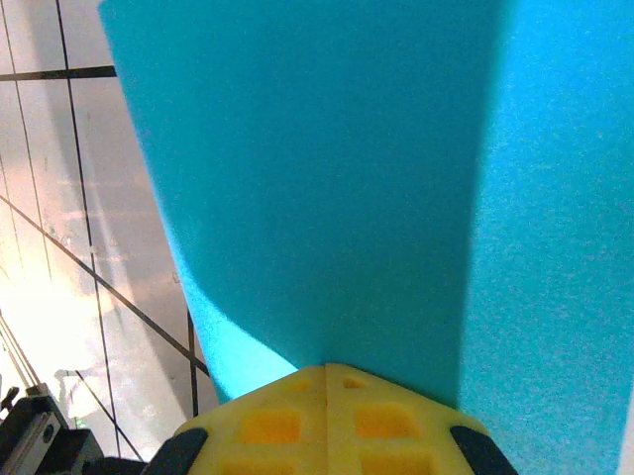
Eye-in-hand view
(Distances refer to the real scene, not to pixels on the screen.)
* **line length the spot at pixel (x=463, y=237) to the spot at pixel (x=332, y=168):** 27 millimetres
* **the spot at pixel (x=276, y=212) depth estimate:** 88 millimetres
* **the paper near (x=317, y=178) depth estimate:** 77 millimetres
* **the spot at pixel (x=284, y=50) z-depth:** 72 millimetres
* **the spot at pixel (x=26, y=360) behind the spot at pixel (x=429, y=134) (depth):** 396 millimetres
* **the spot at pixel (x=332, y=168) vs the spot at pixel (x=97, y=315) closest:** the spot at pixel (x=332, y=168)
